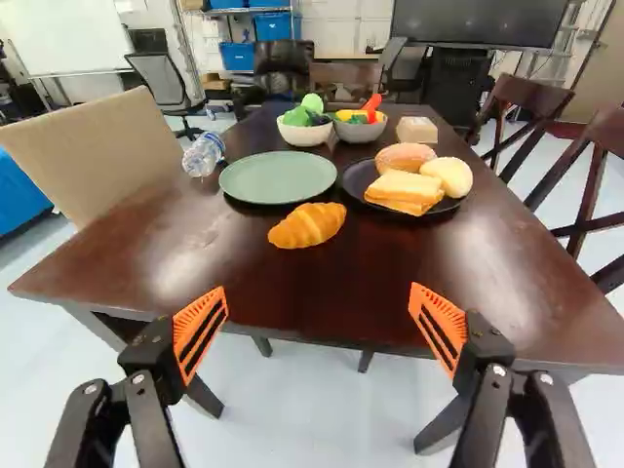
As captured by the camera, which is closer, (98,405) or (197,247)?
(98,405)

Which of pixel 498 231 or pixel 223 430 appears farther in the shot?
pixel 223 430

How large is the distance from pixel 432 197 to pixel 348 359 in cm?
75.6

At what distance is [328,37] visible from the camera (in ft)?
10.792

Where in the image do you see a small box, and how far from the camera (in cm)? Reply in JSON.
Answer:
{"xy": [415, 131], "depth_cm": 60.8}

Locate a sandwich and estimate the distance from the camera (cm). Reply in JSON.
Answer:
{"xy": [402, 192], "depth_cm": 38.8}

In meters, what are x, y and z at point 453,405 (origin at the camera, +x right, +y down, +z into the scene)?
(0.294, 0.357, 0.505)

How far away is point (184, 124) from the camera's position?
2.814 metres

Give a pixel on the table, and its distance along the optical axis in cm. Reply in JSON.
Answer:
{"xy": [175, 253], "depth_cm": 34.5}

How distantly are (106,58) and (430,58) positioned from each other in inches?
174.44

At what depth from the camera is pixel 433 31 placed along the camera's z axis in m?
2.525

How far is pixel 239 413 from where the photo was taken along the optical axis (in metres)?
0.778

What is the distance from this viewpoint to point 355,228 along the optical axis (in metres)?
0.393

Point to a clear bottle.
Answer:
[204, 154]

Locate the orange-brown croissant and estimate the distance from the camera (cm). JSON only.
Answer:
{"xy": [307, 226], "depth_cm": 34.3}

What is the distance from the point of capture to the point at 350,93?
44.12 inches

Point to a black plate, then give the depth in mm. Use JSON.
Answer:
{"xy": [358, 179], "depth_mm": 513}

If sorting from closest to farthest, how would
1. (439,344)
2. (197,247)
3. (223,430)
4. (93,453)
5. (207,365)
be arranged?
(93,453) → (439,344) → (197,247) → (223,430) → (207,365)

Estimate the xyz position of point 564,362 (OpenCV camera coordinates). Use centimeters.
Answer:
(24.7, 12.1, 22.7)

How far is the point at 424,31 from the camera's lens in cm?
254.3

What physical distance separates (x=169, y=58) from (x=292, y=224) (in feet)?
8.593

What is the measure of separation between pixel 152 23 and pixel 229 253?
4.869m

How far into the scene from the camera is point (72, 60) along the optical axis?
128.78 inches
